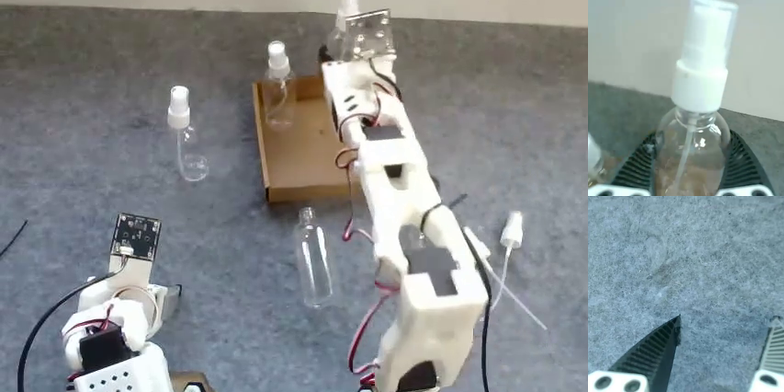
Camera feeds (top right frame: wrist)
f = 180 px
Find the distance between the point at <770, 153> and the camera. Roughly 10.2 inches.
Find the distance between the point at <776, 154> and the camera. Roughly 10.2 inches.
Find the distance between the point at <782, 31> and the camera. Roughly 8.9 inches.
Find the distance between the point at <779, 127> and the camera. Roughly 11.8 inches.
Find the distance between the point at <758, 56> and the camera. Roughly 10.2 inches.
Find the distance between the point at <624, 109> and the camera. Roughly 12.4 inches.
